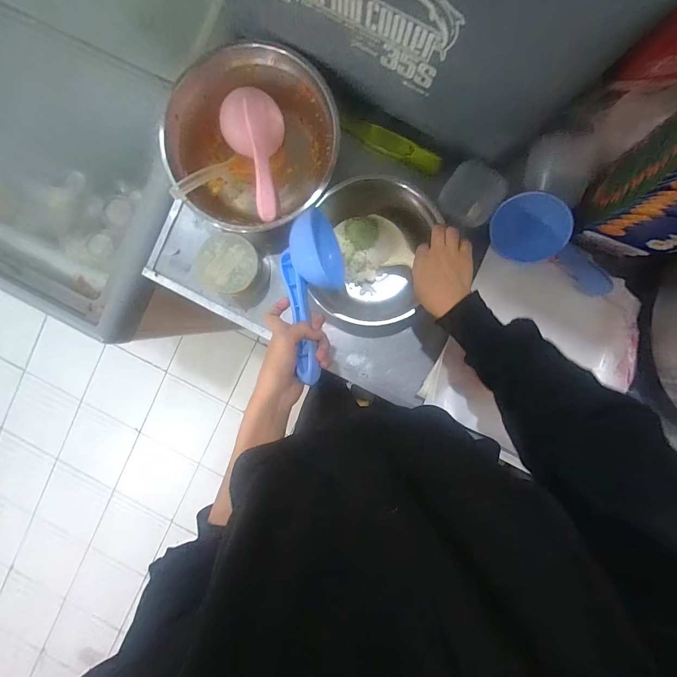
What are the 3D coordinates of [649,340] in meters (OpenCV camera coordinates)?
(0.440, 0.003, 0.462)

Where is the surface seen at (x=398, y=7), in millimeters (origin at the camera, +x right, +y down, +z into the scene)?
(58, -317, 313)

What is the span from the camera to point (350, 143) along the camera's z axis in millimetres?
534

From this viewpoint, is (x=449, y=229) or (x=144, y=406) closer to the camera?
(x=449, y=229)

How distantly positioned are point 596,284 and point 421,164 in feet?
1.057

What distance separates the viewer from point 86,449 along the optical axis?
1.506 m

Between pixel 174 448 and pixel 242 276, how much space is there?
1.388m

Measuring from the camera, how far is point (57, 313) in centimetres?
57.6

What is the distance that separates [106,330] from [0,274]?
0.221 metres

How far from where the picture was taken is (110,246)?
1.985 feet

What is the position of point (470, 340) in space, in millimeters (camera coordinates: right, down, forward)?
(161, 3, 398)

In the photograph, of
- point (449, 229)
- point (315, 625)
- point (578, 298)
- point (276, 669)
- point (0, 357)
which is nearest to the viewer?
point (276, 669)

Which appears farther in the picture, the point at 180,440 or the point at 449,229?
the point at 180,440

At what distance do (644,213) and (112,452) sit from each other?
1.899m

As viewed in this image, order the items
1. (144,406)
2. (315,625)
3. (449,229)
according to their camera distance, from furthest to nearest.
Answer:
(144,406)
(449,229)
(315,625)

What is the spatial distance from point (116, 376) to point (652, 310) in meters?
1.749

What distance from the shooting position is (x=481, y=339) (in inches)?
15.41

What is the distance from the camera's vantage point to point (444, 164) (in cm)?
49.2

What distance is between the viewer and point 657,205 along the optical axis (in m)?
0.350

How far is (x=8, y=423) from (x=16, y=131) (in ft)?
4.915

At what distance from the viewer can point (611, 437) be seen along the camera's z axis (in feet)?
0.968

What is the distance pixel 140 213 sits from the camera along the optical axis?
570 mm

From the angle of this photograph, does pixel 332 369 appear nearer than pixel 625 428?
No
